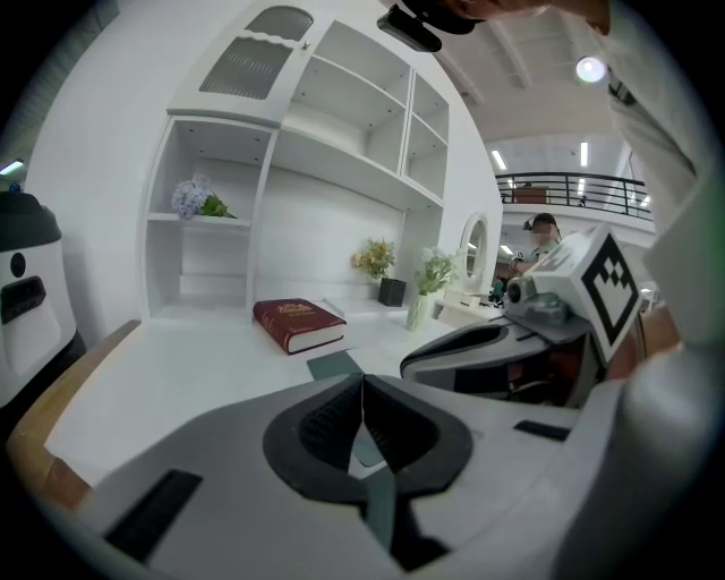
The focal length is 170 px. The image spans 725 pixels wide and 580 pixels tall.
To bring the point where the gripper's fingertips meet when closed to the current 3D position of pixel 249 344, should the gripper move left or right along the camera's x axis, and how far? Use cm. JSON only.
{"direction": "left", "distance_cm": 24.5}

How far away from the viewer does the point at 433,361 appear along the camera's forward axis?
0.114 meters

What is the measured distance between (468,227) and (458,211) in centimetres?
19.6

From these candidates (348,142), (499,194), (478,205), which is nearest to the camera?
(348,142)

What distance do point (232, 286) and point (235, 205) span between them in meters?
0.287

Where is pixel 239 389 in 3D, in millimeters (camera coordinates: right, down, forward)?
(-182, 148, 202)

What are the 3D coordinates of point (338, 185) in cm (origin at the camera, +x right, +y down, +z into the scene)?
(-10.2, -45.1, 66.2)

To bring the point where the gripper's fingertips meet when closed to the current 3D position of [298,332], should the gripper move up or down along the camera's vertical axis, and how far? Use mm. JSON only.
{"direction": "down", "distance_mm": 31}

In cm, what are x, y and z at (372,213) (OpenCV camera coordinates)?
(4.9, -37.3, 78.7)

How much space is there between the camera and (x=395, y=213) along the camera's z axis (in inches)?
33.88

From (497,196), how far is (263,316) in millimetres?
2686

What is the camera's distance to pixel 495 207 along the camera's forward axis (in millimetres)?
1672

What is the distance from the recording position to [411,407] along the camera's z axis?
0.060 m

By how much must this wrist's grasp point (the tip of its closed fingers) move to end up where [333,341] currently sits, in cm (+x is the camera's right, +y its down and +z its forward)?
(-7.8, 7.3, 29.6)

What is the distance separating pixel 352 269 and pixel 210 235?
597 millimetres

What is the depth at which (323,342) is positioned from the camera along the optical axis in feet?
1.243

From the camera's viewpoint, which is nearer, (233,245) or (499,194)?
(233,245)

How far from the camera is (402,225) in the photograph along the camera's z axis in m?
0.901

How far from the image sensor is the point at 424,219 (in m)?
0.783

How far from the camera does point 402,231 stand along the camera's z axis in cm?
90.4

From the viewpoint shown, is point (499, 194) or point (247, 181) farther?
point (499, 194)

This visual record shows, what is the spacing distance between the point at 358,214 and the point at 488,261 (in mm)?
1859

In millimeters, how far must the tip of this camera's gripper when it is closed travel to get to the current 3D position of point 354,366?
234

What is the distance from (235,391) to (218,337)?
178 mm

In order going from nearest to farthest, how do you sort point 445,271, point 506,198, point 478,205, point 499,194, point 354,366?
point 354,366
point 445,271
point 478,205
point 499,194
point 506,198

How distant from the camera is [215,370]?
0.217 meters

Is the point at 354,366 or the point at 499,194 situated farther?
the point at 499,194
